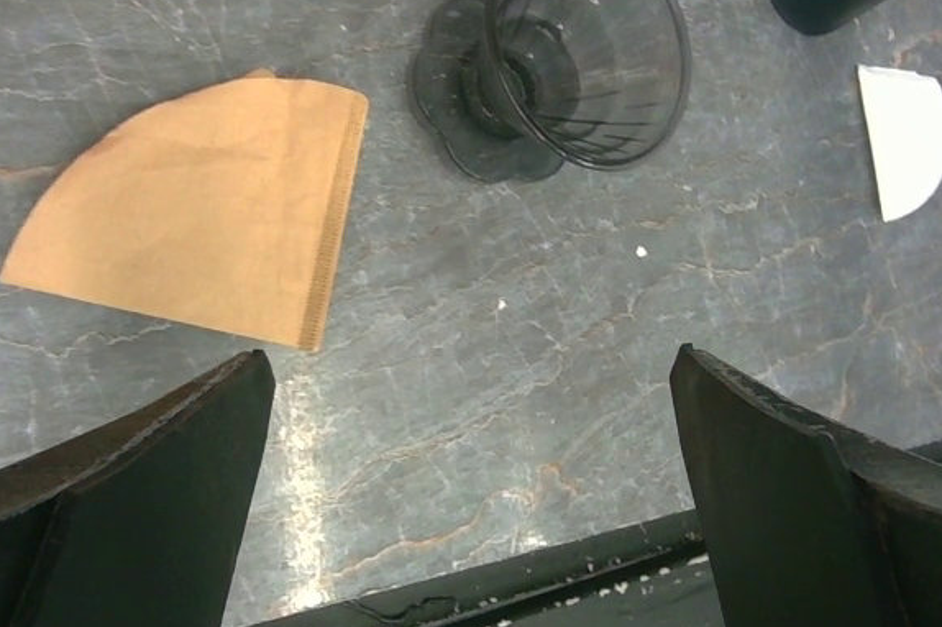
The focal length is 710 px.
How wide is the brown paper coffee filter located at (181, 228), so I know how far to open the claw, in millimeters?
104 millimetres or so.
